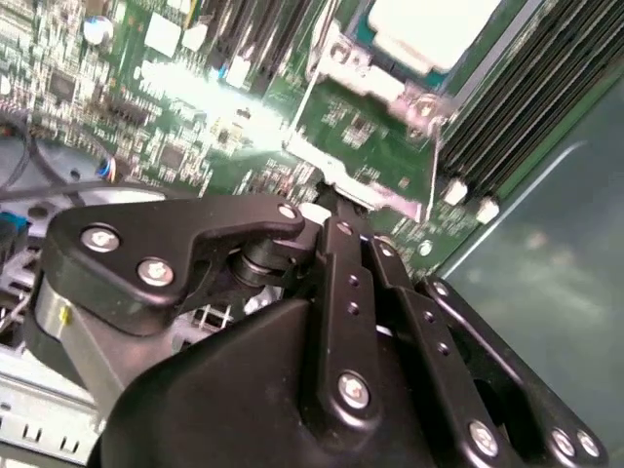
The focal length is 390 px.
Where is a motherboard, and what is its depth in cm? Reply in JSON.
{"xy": [414, 106], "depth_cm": 17.8}
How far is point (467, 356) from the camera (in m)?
0.109
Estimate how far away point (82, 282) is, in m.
0.068
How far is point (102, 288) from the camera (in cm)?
6.7
